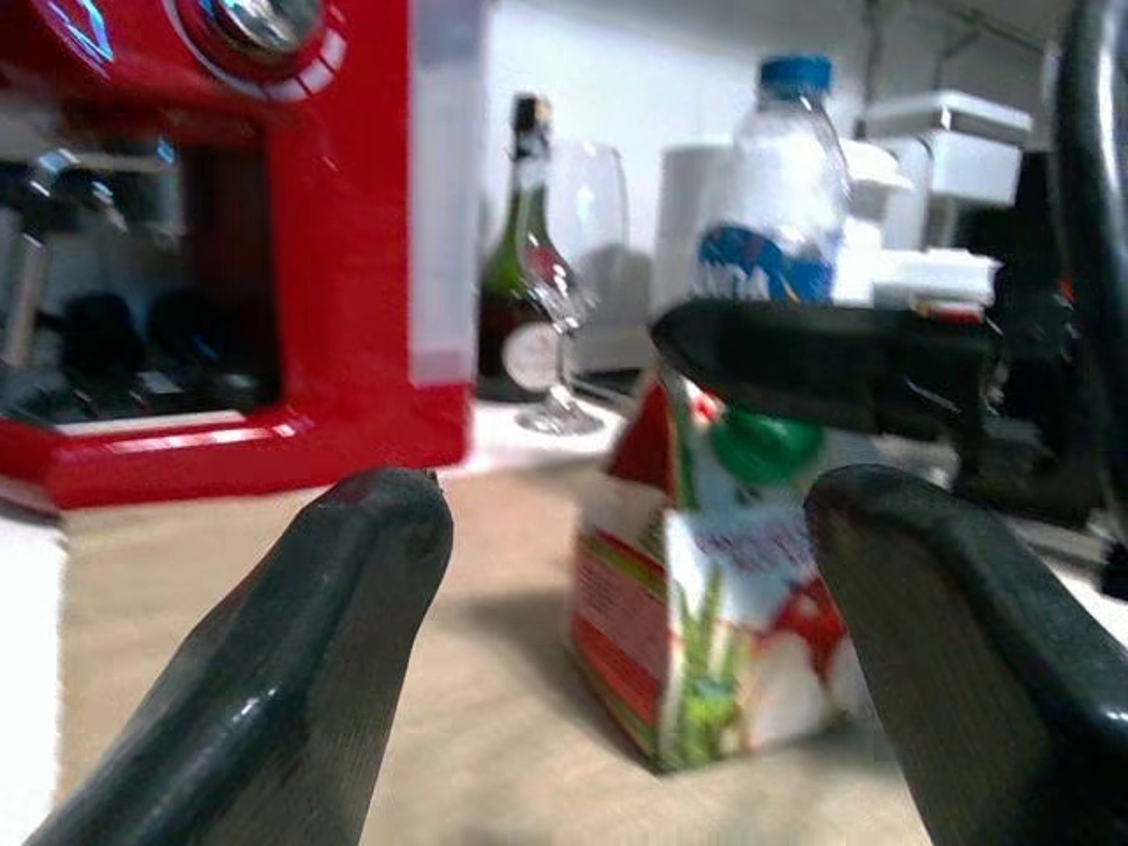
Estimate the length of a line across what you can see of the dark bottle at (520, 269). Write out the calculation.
Physical size ≈ 23.1 cm
Opposite edges: (516, 401), (526, 95)
Size in the image = sqrt((526 - 516)^2 + (401 - 95)^2) = 306 px
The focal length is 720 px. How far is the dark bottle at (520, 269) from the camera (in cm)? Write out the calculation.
Depth = focal length * physical size / size in the image = 720 * 23.1 / 306 = 54.4 cm
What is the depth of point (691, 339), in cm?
18.9
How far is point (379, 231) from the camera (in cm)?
36.3
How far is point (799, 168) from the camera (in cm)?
28.7
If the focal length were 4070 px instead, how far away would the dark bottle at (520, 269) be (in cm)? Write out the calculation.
Depth = focal length * physical size / size in the image = 4070 * 23.1 / 306 = 307.2 cm
